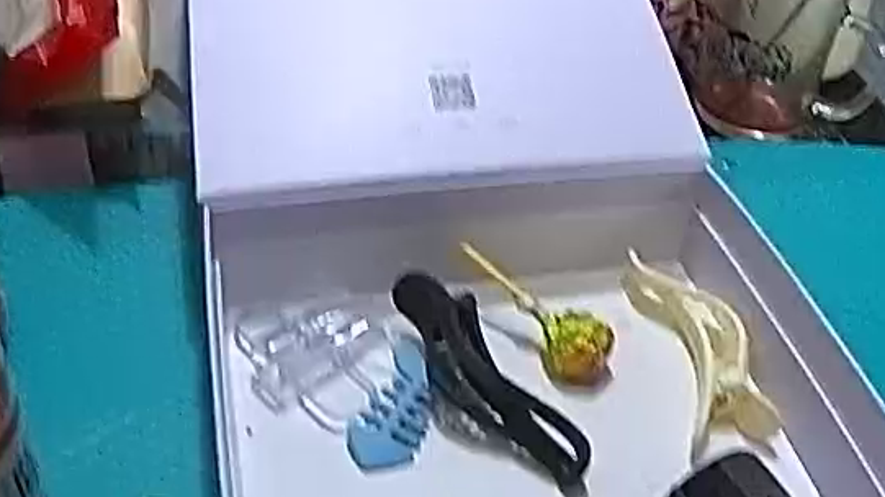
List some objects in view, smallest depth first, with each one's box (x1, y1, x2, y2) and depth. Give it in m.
1. blue hair clip: [345, 334, 432, 471], 0.372 m
2. black hair clip: [391, 271, 591, 495], 0.376 m
3. yellow lollipop: [460, 242, 613, 387], 0.391 m

